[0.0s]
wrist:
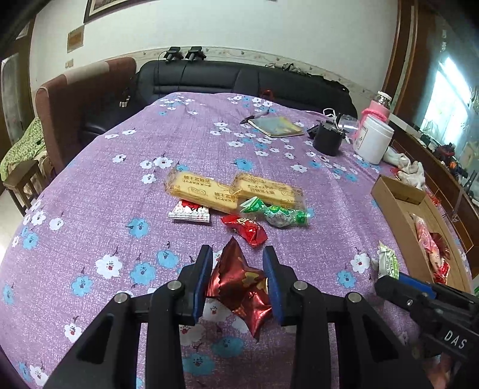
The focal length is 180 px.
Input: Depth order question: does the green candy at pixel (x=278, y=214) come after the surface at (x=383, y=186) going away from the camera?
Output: no
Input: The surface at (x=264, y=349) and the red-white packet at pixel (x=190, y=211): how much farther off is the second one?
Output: about 7.1 cm
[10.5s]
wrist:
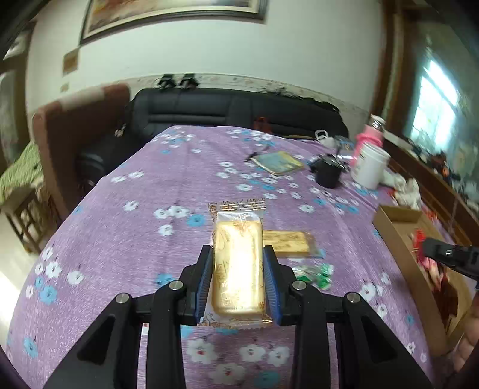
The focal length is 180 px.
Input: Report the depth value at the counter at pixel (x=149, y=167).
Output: about 31.7 cm
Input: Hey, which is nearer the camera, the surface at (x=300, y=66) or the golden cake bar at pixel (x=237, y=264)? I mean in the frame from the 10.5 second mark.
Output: the golden cake bar at pixel (x=237, y=264)
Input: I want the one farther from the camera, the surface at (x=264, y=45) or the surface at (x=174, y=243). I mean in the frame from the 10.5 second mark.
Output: the surface at (x=264, y=45)
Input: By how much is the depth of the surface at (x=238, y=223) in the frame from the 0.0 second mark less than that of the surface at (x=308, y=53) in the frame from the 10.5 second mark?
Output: 96.6 cm
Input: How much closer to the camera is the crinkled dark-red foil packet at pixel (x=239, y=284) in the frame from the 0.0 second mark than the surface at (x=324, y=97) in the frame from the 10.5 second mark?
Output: 126.2 cm
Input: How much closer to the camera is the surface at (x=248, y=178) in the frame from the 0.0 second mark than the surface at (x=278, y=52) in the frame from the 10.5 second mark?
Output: 94.0 cm
